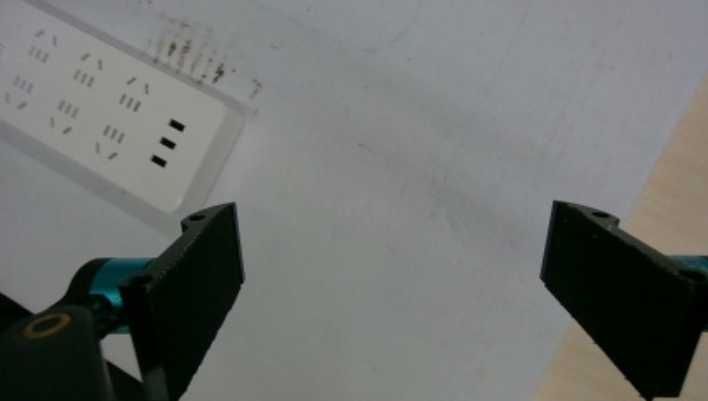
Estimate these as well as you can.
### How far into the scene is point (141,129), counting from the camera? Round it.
Around 25 centimetres

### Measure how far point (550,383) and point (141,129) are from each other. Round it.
Around 33 centimetres

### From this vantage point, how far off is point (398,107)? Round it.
Around 26 centimetres

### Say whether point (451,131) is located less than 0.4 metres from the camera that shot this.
Yes

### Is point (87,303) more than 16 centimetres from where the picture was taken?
No

